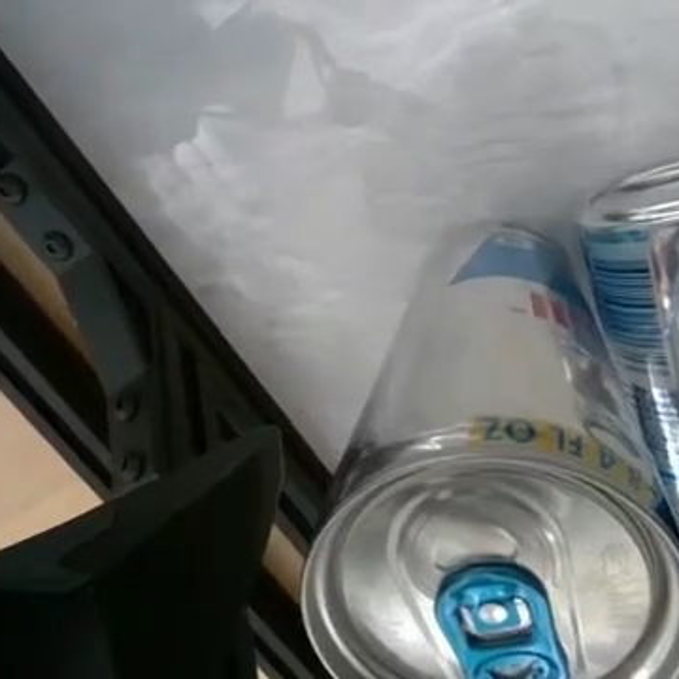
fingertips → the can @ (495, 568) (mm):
32
